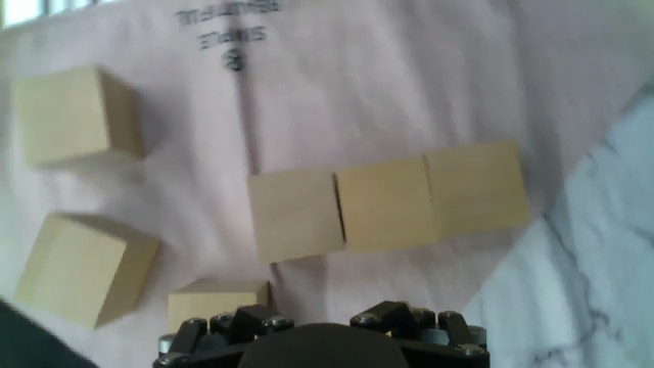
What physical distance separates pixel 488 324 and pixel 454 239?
69mm

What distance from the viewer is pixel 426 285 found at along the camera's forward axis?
35.8 centimetres

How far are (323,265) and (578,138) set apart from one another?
225 mm

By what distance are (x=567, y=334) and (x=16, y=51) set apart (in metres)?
0.48

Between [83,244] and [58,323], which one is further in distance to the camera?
[58,323]

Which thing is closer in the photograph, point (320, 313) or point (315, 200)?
point (315, 200)

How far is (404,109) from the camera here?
0.37 meters

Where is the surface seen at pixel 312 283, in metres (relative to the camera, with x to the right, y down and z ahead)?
(-0.014, 0.081, 0.359)

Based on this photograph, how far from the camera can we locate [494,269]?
0.36 meters

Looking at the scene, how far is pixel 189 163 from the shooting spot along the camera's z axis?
0.37m

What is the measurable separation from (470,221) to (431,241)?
0.096 ft

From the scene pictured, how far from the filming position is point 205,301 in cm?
30.4

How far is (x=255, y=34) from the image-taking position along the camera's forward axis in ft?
1.23

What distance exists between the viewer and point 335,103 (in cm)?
37.1

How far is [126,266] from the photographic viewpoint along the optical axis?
0.32m

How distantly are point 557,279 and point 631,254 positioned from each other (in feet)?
0.20

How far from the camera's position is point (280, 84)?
372mm

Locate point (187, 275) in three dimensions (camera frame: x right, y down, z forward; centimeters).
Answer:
(-11.1, 7.5, 36.2)

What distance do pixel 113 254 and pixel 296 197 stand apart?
0.414 feet

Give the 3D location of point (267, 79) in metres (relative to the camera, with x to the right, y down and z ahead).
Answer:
(-0.051, -0.081, 0.372)

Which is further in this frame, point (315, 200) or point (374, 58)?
point (374, 58)
